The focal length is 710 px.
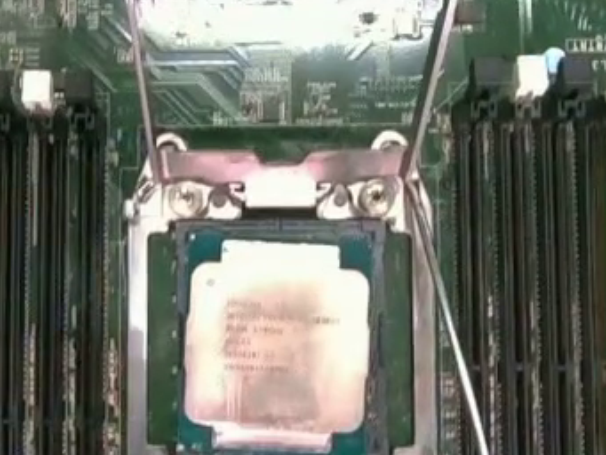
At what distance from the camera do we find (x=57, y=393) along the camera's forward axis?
0.554 ft

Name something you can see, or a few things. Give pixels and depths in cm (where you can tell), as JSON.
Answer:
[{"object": "cover", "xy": [287, 11]}, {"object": "socket", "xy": [144, 379], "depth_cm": 17.1}, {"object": "chip", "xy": [278, 359], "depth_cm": 16.9}, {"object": "thin wire lever", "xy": [459, 359]}]

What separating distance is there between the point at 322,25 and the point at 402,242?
0.06 m

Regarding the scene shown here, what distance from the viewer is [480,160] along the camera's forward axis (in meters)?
0.18

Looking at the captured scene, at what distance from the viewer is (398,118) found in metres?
0.18

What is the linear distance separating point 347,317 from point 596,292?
2.38 inches

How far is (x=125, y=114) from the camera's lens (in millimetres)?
176

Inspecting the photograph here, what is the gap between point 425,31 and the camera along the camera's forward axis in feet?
0.60

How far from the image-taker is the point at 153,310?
0.565ft

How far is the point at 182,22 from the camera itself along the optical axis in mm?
178

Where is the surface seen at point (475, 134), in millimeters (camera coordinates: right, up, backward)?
(42, 23, -179)

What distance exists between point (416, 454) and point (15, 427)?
9.9 cm

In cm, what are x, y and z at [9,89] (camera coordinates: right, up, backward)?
(-6.9, 3.2, -15.9)

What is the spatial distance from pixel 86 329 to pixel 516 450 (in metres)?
0.11

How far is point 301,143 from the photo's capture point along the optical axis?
0.18 meters
